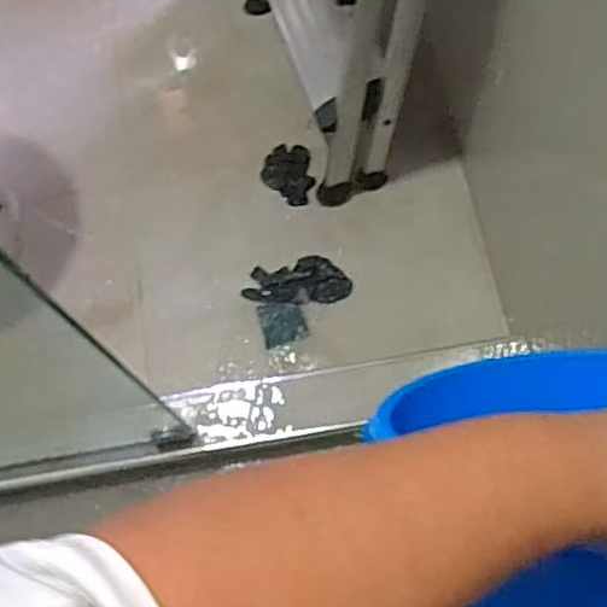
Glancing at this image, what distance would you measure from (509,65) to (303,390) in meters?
0.556

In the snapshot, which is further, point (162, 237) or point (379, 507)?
point (162, 237)

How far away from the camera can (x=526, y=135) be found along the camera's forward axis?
1.030 m

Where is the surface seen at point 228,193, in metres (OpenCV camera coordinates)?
(-0.131, -0.193, 1.271)

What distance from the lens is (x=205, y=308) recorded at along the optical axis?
1.223 meters

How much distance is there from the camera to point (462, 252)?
1.219 meters

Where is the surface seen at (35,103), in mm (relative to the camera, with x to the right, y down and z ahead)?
(-506, -378, 1366)

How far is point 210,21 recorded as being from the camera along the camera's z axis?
57.17 inches

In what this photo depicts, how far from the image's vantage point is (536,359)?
50.0cm

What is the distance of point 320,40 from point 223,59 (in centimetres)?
31.9

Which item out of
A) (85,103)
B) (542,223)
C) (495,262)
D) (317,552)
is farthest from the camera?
(85,103)

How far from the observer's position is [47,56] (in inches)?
56.74

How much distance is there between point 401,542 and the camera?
0.717ft

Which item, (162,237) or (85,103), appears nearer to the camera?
(162,237)

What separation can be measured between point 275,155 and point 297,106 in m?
0.131

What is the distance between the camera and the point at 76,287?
1.252 m

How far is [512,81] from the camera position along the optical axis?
3.411 feet

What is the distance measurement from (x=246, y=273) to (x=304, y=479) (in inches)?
39.85

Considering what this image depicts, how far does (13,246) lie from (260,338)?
17.88 inches

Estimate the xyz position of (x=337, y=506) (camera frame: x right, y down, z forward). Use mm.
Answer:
(10, 62, 219)

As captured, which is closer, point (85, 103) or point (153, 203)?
point (153, 203)

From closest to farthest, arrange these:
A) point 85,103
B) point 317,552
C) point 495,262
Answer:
point 317,552, point 495,262, point 85,103

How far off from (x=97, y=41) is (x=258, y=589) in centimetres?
143.0
